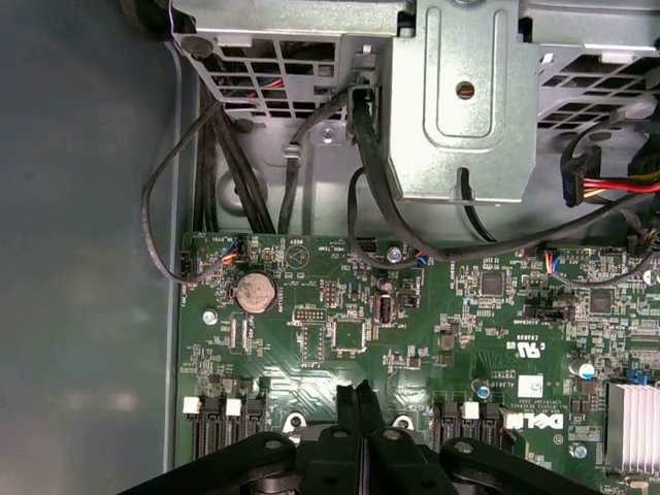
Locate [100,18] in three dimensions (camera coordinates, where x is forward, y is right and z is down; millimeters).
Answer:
(133, -75, -78)

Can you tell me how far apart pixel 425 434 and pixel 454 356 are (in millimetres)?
43

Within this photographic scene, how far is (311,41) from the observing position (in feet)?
0.458

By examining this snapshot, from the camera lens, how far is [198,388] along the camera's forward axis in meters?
0.211

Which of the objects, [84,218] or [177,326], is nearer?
[84,218]

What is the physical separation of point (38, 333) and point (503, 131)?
0.148 meters

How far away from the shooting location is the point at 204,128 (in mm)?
223

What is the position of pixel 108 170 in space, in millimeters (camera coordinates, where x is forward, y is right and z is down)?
(142, -77, -30)

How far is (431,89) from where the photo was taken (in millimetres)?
131

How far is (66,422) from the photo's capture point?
122mm

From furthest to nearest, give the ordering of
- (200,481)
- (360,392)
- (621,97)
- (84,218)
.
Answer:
(621,97) → (360,392) → (84,218) → (200,481)

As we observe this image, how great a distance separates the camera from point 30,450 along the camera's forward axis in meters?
0.106

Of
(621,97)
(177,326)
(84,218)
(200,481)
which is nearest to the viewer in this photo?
(200,481)

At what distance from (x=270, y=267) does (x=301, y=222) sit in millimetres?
32

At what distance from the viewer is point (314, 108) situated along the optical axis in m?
0.203

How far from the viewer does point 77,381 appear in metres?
0.128

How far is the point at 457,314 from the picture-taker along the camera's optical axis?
0.697 ft

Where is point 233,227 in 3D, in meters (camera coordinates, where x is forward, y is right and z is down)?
(0.228, -0.053, -0.016)

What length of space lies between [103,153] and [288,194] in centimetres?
10.3

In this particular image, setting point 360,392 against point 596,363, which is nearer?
point 360,392

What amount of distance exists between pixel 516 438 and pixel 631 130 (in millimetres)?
171

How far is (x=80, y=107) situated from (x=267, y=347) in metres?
0.135
